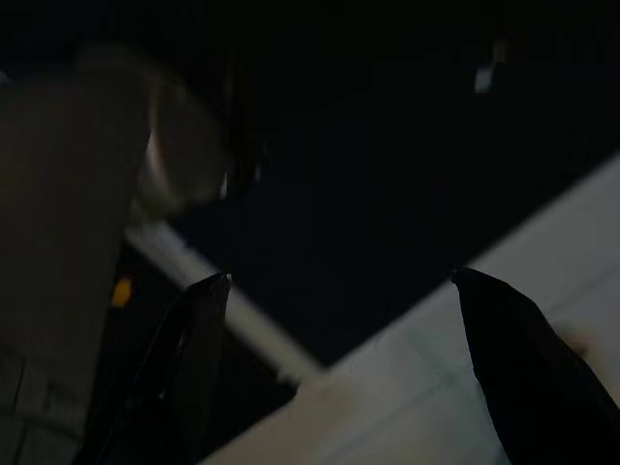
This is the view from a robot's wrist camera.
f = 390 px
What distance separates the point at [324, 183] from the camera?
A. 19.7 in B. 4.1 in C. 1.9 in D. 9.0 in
A
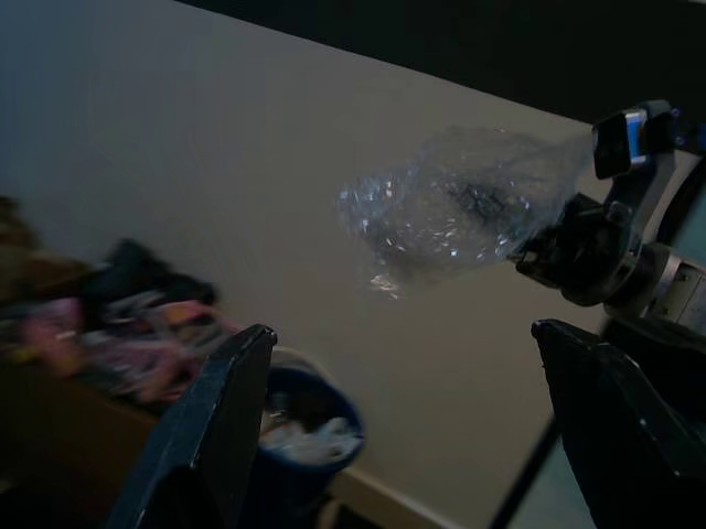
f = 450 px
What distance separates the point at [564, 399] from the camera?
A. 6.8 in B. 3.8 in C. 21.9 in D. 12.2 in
B
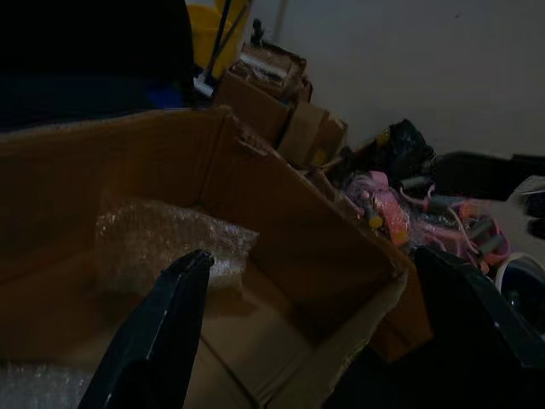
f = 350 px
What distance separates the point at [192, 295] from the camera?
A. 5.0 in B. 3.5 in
B
